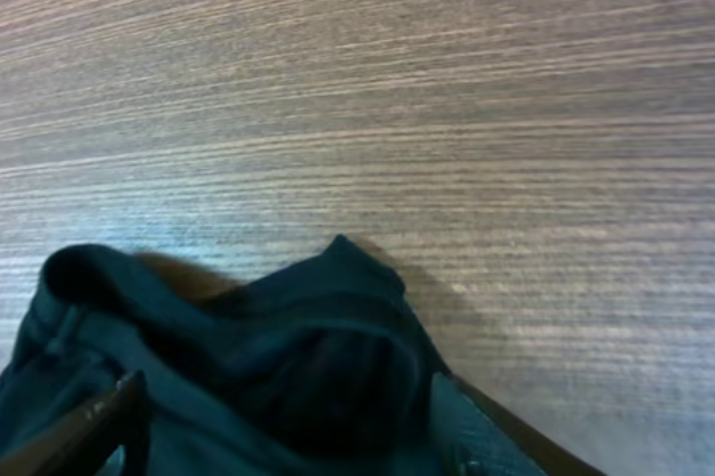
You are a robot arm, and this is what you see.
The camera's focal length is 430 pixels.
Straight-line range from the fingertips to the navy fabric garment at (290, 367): 3.4 centimetres.
